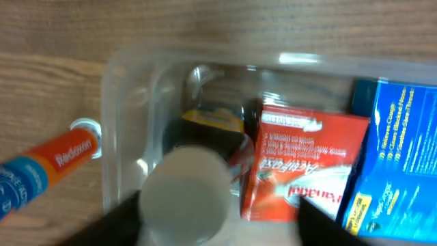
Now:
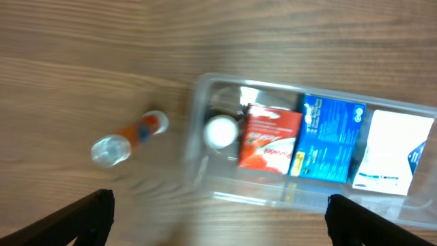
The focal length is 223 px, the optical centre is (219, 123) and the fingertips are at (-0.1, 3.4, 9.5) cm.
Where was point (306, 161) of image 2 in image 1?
[375, 211]
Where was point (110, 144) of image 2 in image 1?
out of view
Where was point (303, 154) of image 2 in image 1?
[369, 198]
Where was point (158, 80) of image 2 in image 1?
[81, 64]
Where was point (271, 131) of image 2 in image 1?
[304, 155]
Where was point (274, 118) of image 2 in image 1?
[312, 131]
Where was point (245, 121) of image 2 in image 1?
[253, 139]
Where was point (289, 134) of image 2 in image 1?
[340, 159]
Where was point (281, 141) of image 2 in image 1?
[324, 173]
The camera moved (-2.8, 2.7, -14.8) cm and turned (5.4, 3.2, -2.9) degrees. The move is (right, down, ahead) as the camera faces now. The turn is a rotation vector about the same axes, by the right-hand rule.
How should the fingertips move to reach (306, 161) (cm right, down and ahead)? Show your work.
Same point in image 1: (375, 211)
Lens distortion: small
With the camera's turn undone = (375, 211) rotated by (-5.4, -3.2, 2.9) degrees = (358, 240)
Parallax in y = 240 - 161 = 79 px
Pixels from centre = 240 - 123 = 117 px
Depth = (focal length * move down - pixels from centre * move ahead) / parallax = (223 * 2.7 - 117 * (-14.8)) / 79 = (602.1 - (-1731.6)) / 79 = 2333.7 / 79 = 29.5 cm
Right of the camera = (x - centre x) * depth / focal length = (306 - 219) * 29.5 / 223 = 11.5 cm
Down from the camera = (y - centre y) * depth / focal length = (161 - 123) * 29.5 / 223 = 5.0 cm
From the fingertips = (right, down, depth) - fingertips = (11.5, 5.0, 29.5) - (-0.1, 3.4, 9.5) = (11.6, 1.6, 20.0) cm
Would the fingertips close on that exact spot? no
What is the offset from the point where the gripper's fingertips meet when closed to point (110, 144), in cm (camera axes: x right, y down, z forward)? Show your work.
Same point in image 1: out of view, so can't triangulate
Estimated depth ≈ 20.2 cm
Right of the camera = (x - centre x) * depth / focal length = (110 - 219) * 20.2 / 223 = -9.9 cm
Down from the camera = (y - centre y) * depth / focal length = (144 - 123) * 20.2 / 223 = 1.9 cm
From the fingertips = (right, down, depth) - fingertips = (-9.9, 1.9, 20.2) - (-0.1, 3.4, 9.5) = (-9.8, -1.5, 10.7) cm
Would the fingertips close on that exact spot? no
